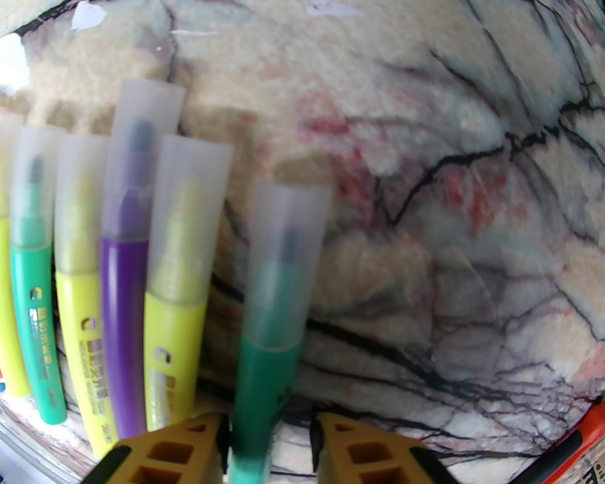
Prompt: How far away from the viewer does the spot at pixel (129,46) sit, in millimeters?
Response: 63

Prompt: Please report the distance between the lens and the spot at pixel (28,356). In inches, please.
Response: 3

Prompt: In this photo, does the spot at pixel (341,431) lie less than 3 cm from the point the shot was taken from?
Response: no

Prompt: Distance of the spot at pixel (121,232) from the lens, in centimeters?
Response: 7

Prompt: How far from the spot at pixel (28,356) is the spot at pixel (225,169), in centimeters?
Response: 10

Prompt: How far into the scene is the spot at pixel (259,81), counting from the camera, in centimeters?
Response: 6

